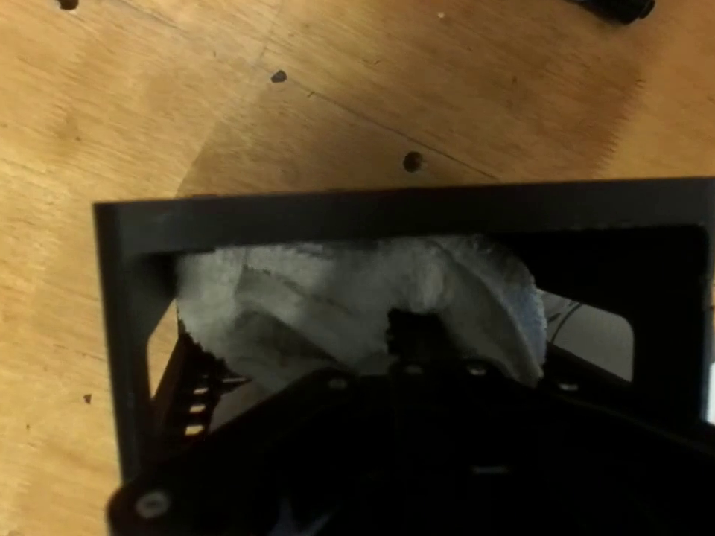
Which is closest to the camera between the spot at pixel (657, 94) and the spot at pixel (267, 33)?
the spot at pixel (267, 33)

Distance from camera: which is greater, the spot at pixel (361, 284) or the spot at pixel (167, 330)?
the spot at pixel (167, 330)

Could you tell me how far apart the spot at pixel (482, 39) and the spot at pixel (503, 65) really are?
0.015 m

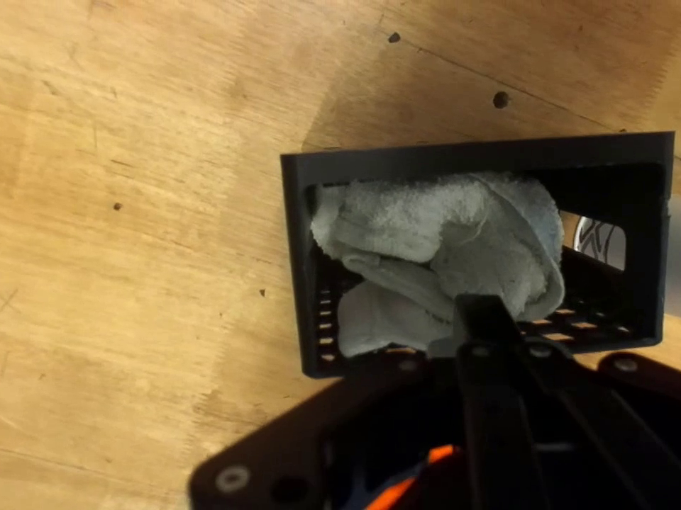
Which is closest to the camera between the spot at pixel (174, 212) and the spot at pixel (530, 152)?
the spot at pixel (530, 152)

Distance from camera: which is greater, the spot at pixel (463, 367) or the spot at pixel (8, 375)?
the spot at pixel (8, 375)

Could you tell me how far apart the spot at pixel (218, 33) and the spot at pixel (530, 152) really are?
0.194 m

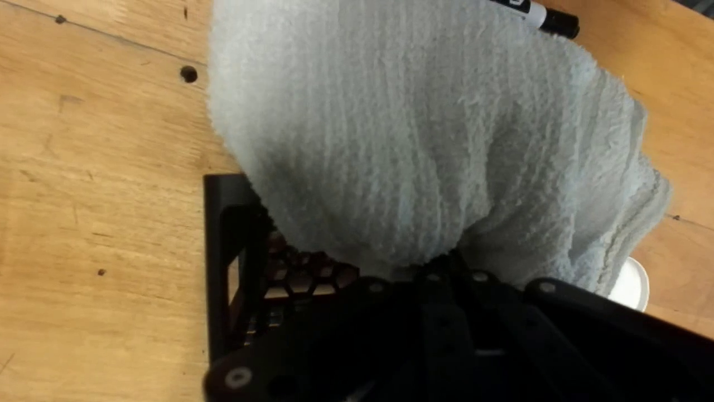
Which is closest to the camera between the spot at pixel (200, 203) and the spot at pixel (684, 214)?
the spot at pixel (200, 203)

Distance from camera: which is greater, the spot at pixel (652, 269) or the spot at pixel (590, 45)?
the spot at pixel (652, 269)

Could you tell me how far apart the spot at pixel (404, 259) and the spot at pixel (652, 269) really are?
0.310 m

